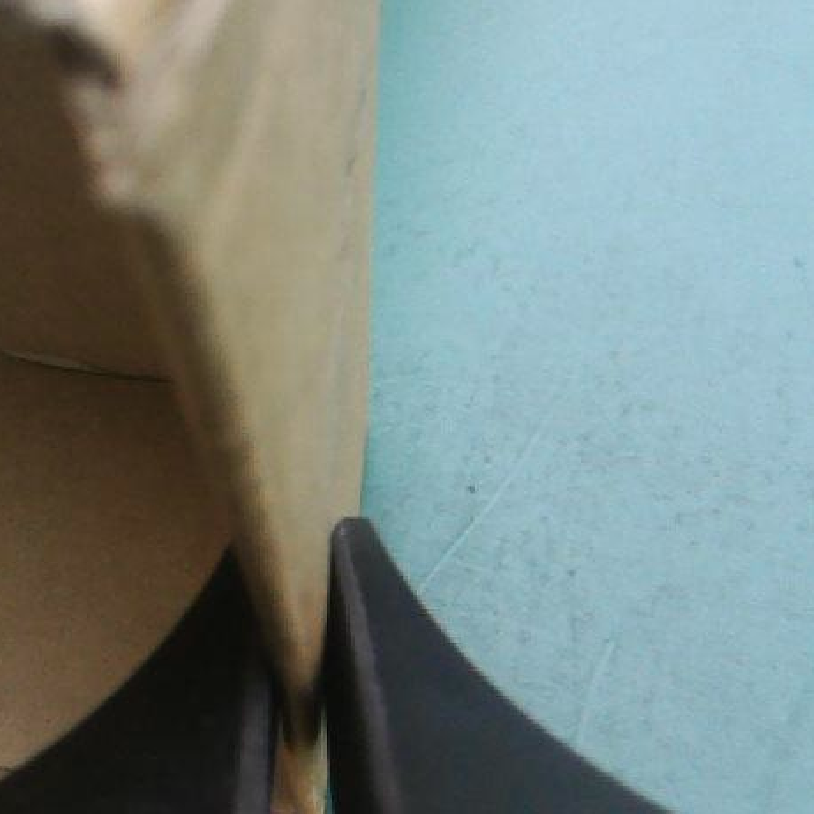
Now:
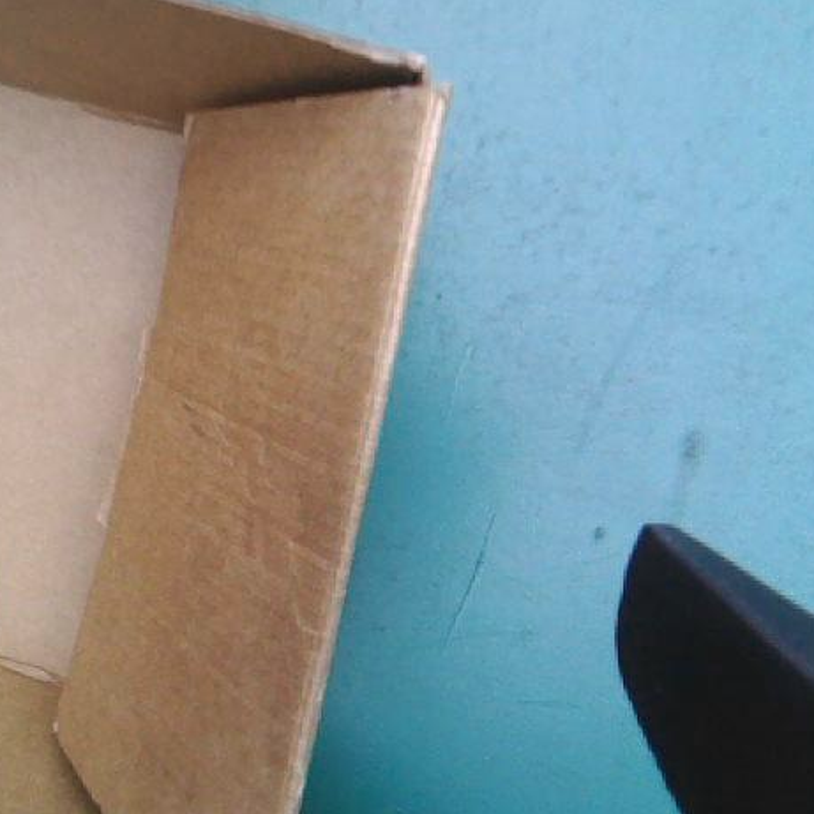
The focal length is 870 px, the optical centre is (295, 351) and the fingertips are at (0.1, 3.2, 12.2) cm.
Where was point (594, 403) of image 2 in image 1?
[779, 751]
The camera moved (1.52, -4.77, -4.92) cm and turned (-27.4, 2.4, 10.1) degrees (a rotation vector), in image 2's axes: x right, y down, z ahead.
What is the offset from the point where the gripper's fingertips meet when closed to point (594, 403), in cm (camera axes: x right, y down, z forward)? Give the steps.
In image 1: (779, 751)
Lens distortion: small
Without the rotation = (779, 751) rotated by (27.4, -2.4, -10.1) degrees = (722, 231)
Disparity in y = 231 - 403 = -172 px
Pixels from centre = 231 - 351 = -120 px
Depth = (focal length * move down - pixels from centre * move ahead) / disparity = (870 * (-4.77) - (-120) * (-4.92)) / (-172) = (-4149.9 - 590.4) / (-172) = -4740.3 / (-172) = 27.6 cm
Right of the camera = (x - centre x) * depth / focal length = (594 - 295) * 27.6 / 870 = 9.5 cm
Down from the camera = (y - centre y) * depth / focal length = (403 - 351) * 27.6 / 870 = 1.6 cm
Offset = (right, down, depth) - fingertips = (9.5, 1.6, 27.6) - (0.1, 3.2, 12.2) = (9.4, -1.6, 15.4) cm
Would the fingertips close on that exact spot? no
